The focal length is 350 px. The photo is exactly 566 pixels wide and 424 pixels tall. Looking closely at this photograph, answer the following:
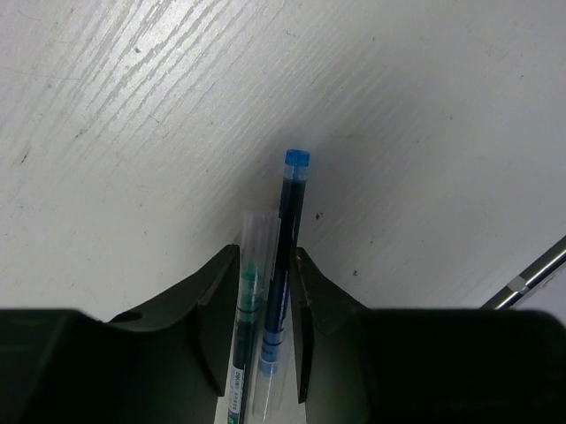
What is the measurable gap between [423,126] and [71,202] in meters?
0.149

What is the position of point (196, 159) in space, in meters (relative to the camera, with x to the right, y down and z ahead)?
(-0.032, -0.023, 0.141)

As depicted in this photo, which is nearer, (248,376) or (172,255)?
(172,255)

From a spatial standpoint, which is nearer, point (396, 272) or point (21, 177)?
point (21, 177)

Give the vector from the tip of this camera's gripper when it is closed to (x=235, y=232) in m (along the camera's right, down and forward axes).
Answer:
(-0.013, -0.009, 0.004)

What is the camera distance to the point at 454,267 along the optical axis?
16.9 centimetres

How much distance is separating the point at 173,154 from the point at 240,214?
0.037 meters

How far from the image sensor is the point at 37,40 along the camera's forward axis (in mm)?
122

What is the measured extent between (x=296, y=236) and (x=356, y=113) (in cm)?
5.6

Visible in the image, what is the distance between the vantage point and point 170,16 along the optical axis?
0.122m

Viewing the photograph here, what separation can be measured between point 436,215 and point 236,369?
0.122m

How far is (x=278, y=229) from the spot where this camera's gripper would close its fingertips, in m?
0.013

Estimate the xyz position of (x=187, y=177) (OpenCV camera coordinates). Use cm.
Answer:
(-3.7, -1.5, 14.3)

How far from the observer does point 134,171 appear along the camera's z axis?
141 mm

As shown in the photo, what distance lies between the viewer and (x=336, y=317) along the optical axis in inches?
2.91

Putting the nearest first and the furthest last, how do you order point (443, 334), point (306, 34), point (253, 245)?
point (443, 334)
point (306, 34)
point (253, 245)

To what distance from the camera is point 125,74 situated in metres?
0.128

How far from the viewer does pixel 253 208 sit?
5.91 inches

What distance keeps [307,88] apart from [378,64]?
0.029m

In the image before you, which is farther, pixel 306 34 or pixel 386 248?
pixel 386 248

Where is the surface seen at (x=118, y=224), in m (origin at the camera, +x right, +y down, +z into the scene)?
(-0.068, 0.004, 0.148)

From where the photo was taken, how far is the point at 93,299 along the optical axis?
0.526 feet

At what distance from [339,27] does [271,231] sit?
0.276ft

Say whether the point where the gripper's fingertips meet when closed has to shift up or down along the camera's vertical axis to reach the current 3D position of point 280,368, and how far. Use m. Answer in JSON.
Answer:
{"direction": "down", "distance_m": 0.065}

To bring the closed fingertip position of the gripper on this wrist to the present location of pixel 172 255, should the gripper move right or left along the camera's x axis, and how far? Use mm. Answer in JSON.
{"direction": "left", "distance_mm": 41}

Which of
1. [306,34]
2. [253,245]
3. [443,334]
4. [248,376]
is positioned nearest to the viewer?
[443,334]

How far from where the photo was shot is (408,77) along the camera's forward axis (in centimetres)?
13.5
